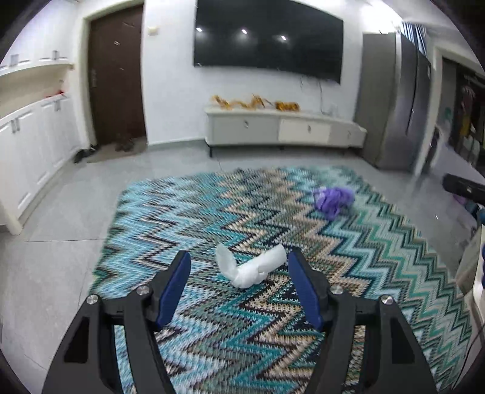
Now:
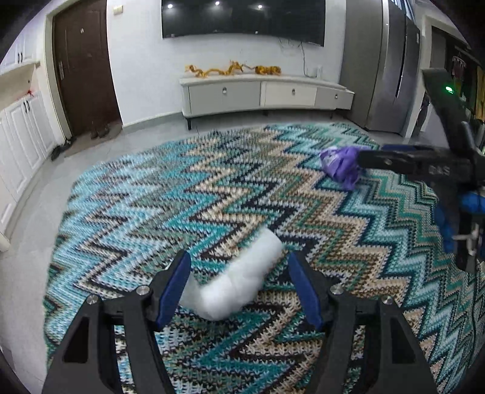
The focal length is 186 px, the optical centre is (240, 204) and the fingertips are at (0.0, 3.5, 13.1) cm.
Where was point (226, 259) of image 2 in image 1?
[242, 252]
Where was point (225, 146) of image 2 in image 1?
[245, 181]
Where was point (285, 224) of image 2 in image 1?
[281, 236]
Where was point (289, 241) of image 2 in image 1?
[286, 246]
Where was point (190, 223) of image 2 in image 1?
[220, 230]
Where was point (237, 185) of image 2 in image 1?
[253, 210]
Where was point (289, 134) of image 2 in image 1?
[293, 175]
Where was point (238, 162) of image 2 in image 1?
[254, 194]
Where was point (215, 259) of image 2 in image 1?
[235, 252]
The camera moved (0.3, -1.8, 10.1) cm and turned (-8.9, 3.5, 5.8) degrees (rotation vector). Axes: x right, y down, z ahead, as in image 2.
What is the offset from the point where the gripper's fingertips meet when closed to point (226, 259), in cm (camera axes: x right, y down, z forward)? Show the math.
Same point in image 1: (242, 252)
Lens distortion: small
With the camera's turn undone = (242, 252) rotated by (8.9, -3.5, -5.8) degrees = (234, 222)
Parallax in y = 222 − 259 = -37 px
Pixels from centre = 222 − 204 = 18 px
Depth = (focal length × move down − pixels from centre × move ahead) / parallax = (186 × (-1.8) − 18 × 10.1) / (-37) = (-334.8 − 181.8) / (-37) = -516.6 / (-37) = 14.0 cm
Right of the camera ≈ -1.0 cm
Down from the camera ≈ 4.3 cm
From the fingertips = (right, down, depth) − fingertips = (-1.0, 4.3, 14.0) − (0.0, 3.5, 13.1) = (-1.0, 0.8, 0.9) cm
Between the fingers? maybe
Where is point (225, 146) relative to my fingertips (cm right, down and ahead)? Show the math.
Same point in image 1: (245, 181)
Lens distortion: small
With the camera's turn undone = (245, 181) rotated by (8.9, -3.5, -5.8) degrees = (230, 151)
Parallax in x = 230 − 225 = 5 px, too small to triangulate
Depth ≈ 26.5 cm
Right of the camera ≈ -2.2 cm
Down from the camera ≈ -8.6 cm
From the fingertips = (right, down, depth) − fingertips = (-2.2, -8.6, 26.5) − (0.0, 3.5, 13.1) = (-2.2, -12.1, 13.4) cm
Between the fingers? no
